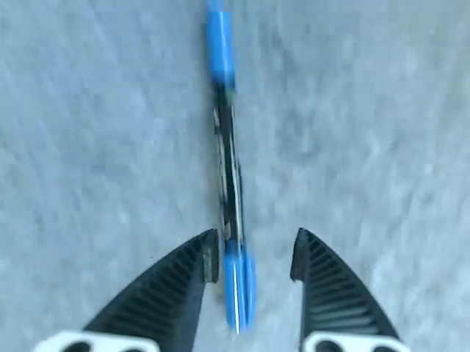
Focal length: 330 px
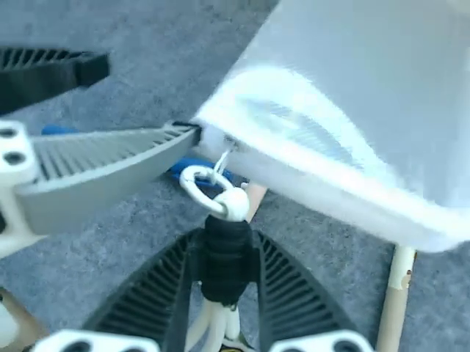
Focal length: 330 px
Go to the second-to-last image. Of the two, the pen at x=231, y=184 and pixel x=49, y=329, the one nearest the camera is the pen at x=231, y=184.
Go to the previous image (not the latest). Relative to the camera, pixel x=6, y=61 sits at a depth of 13.3 cm.
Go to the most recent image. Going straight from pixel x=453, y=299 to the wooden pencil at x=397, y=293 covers 3.6 cm.
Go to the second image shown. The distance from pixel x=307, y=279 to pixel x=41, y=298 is 18.7 cm.
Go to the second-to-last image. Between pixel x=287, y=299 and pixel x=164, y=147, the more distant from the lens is pixel x=287, y=299.
